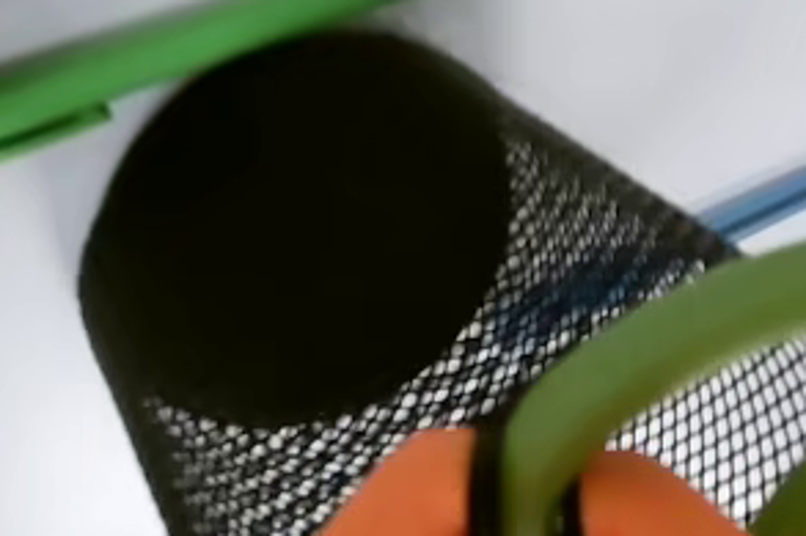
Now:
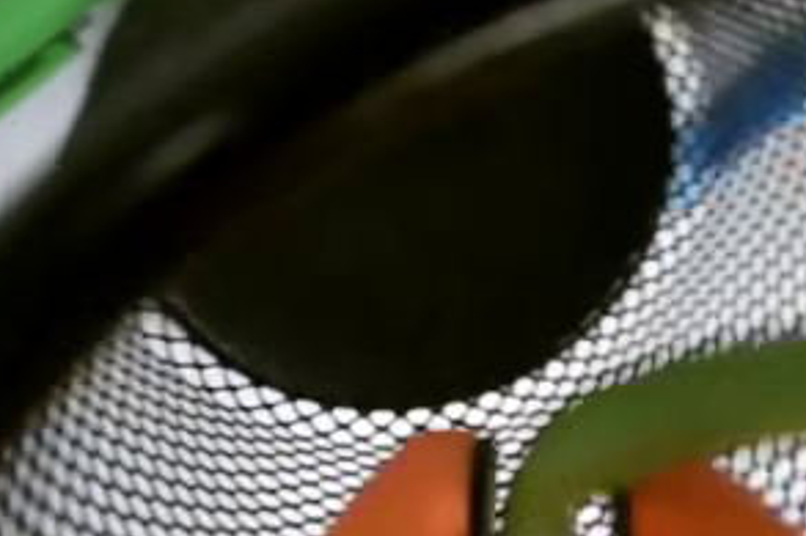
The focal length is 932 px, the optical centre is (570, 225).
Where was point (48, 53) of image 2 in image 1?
[84, 116]
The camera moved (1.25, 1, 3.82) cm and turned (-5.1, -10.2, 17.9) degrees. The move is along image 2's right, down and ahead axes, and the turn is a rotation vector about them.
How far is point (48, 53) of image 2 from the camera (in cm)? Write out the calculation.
In image 1: (84, 116)
Lens distortion: small
Corrected for the turn = (84, 116) rotated by (5.1, 10.2, -17.9) degrees = (253, 164)
Disparity in x = 253 − 48 = 205 px
Pixels from centre = 253 − 570 = -317 px
Depth = (focal length × move right − pixels from centre × move ahead) ÷ disparity = (932 × 1.25 − (-317) × 3.82) ÷ 205 = (1165 − (-1210.94)) ÷ 205 = 2375.94 ÷ 205 = 11.6 cm
